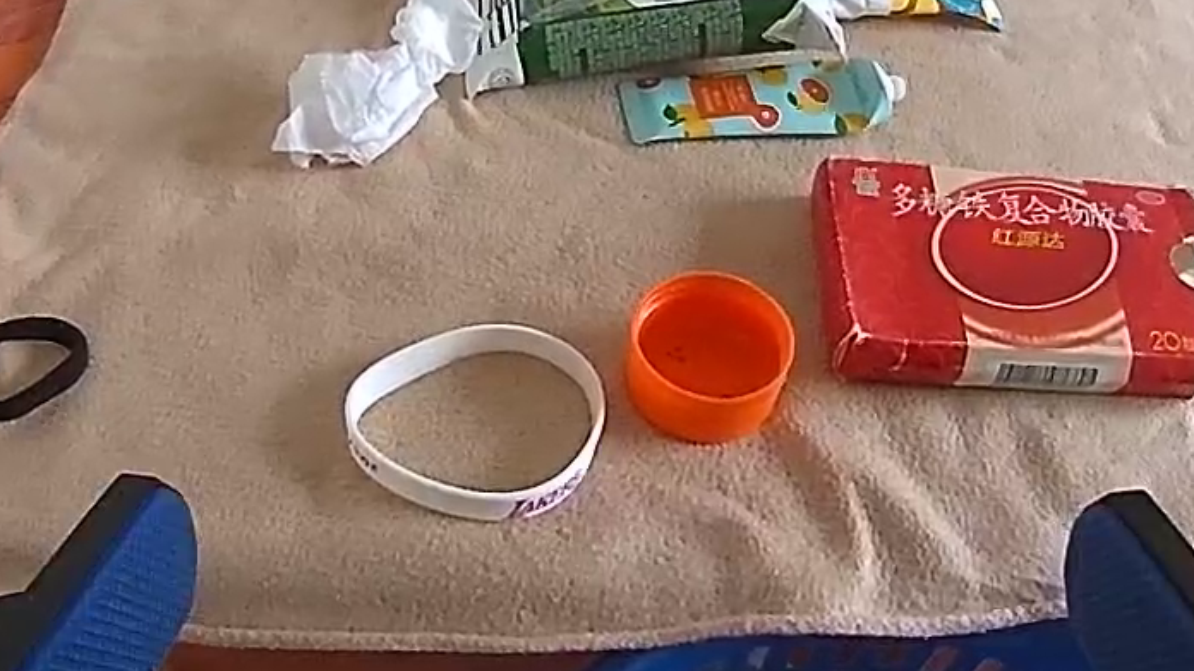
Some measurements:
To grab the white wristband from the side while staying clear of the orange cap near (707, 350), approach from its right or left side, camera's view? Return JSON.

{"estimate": "left"}

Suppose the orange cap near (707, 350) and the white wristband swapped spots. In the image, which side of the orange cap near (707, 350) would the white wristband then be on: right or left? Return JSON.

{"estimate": "right"}

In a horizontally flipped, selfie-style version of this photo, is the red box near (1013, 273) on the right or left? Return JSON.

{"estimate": "left"}

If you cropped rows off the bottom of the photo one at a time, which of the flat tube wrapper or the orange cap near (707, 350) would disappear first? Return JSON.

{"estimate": "the orange cap"}

